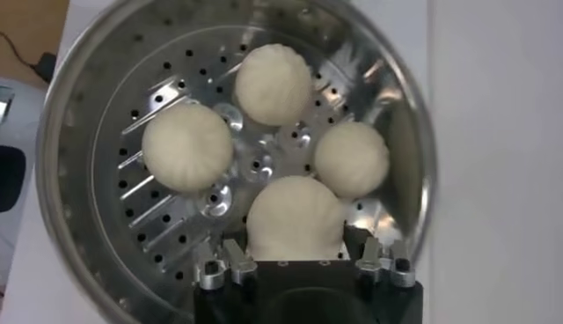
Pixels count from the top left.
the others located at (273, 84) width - 0.069 meters
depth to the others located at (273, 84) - 0.249 meters
